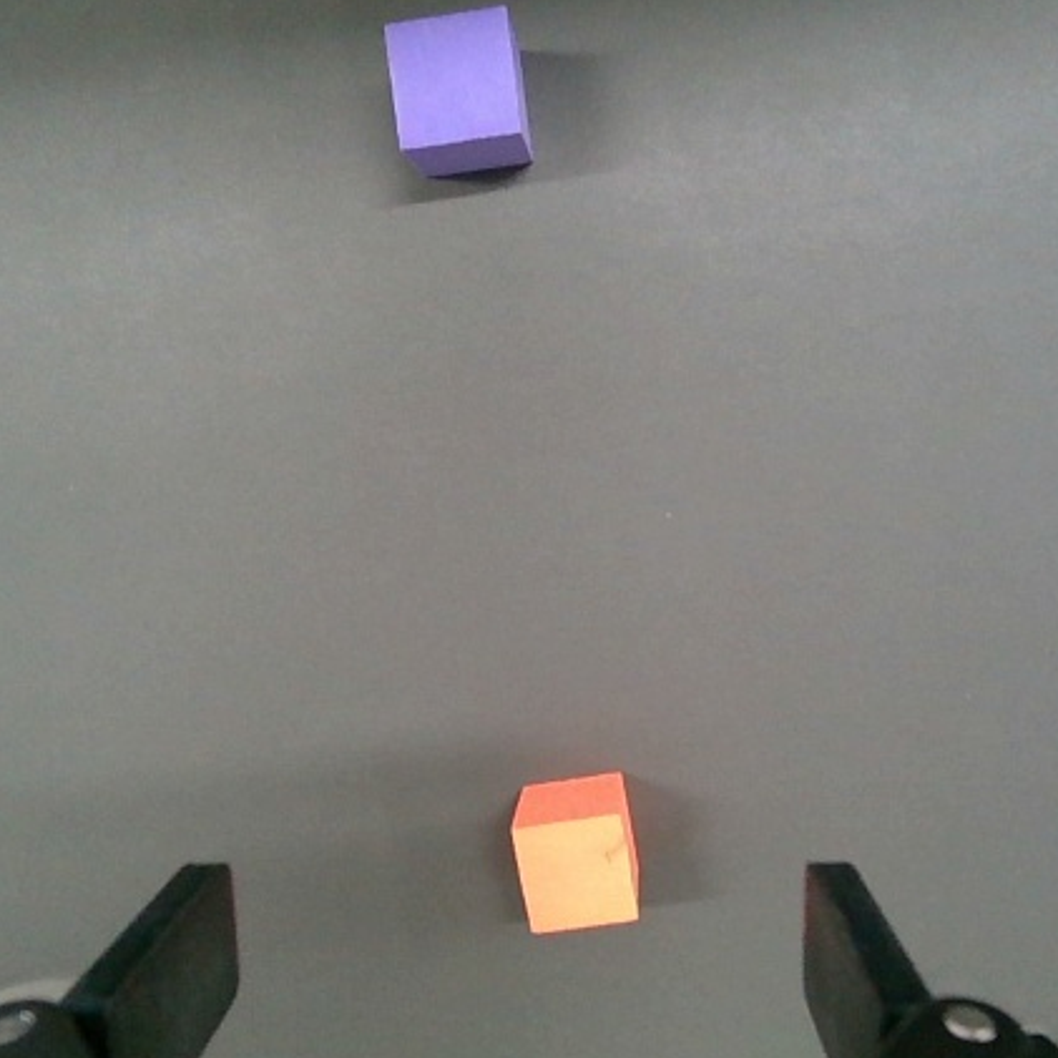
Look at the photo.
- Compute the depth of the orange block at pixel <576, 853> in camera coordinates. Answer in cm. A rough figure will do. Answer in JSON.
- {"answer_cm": 53}
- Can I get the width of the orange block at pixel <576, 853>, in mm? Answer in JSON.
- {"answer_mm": 66}
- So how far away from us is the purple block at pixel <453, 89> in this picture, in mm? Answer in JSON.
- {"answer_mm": 471}
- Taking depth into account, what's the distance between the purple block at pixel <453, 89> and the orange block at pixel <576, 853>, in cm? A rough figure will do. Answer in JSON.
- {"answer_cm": 40}
